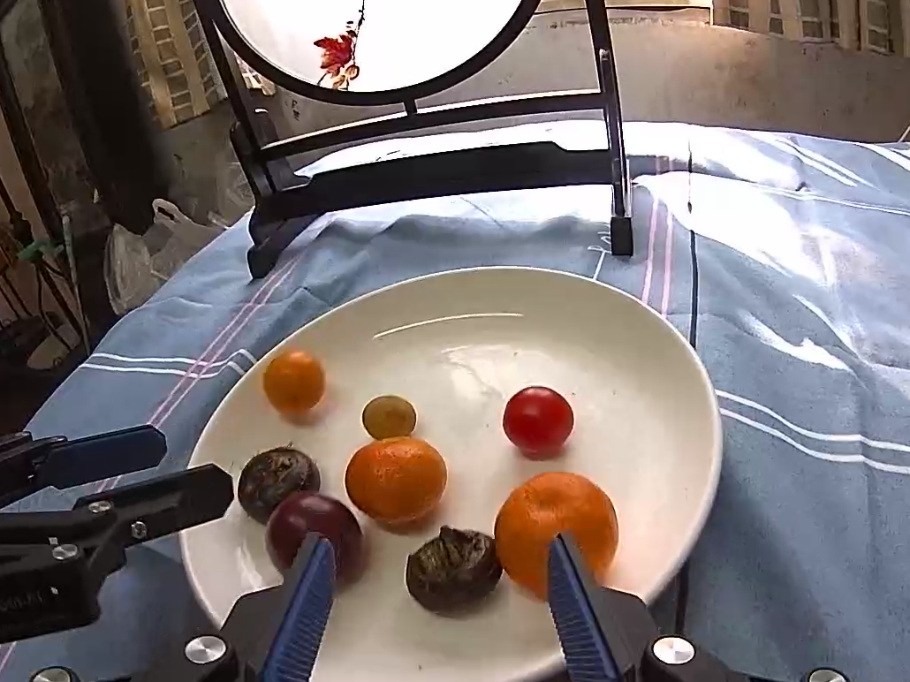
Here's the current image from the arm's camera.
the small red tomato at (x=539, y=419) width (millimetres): 31
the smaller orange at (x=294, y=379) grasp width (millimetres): 36
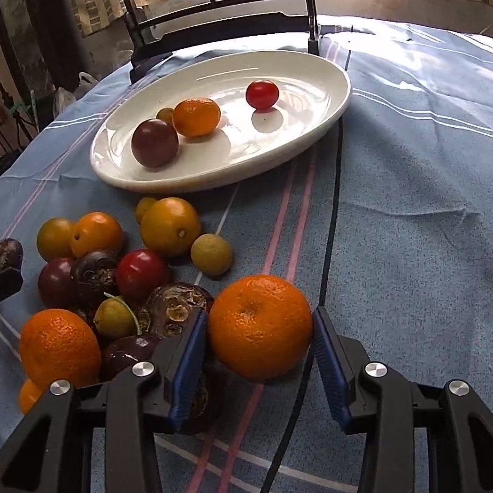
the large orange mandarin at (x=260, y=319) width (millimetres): 42
